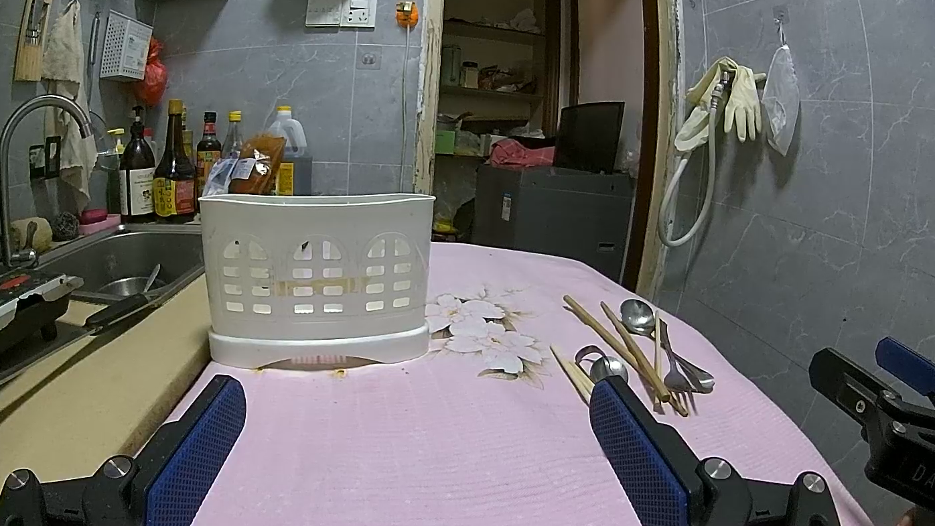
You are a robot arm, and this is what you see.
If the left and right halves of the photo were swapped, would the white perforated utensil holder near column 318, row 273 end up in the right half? yes
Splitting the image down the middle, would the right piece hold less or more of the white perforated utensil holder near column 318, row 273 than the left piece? less
